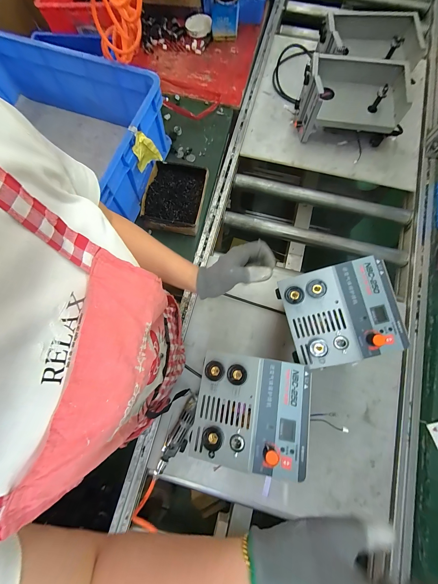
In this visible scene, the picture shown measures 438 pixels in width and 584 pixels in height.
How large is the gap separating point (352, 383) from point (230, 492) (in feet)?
1.345

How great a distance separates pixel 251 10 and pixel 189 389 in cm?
137.4

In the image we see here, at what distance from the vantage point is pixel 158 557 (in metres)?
0.238

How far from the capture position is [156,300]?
12.65 inches

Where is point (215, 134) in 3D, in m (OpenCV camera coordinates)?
(-0.013, -0.538, 0.810)

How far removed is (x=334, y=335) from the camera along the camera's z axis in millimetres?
378

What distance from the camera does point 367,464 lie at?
56.6 cm

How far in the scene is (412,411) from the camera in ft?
2.020

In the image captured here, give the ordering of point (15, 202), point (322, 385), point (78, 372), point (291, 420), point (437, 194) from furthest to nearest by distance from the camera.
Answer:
point (437, 194) > point (322, 385) > point (291, 420) > point (78, 372) > point (15, 202)

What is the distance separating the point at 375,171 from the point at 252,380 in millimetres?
841

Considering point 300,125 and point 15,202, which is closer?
point 15,202

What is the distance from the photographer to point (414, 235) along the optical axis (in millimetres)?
761

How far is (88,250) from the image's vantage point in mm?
225

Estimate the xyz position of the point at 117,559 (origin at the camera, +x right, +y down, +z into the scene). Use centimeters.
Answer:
(-10.6, 27.7, 23.7)

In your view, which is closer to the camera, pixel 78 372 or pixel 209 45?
pixel 78 372

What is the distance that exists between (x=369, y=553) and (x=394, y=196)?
3.035 feet

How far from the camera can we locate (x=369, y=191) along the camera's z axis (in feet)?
2.664

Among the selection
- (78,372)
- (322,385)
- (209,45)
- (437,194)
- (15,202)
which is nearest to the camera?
(15,202)

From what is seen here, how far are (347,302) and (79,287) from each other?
14.74 inches

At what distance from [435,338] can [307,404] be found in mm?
555

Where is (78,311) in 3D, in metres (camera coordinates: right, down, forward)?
(-0.132, 0.019, 0.218)

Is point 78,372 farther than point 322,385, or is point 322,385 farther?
point 322,385

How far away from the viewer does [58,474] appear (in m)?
0.195
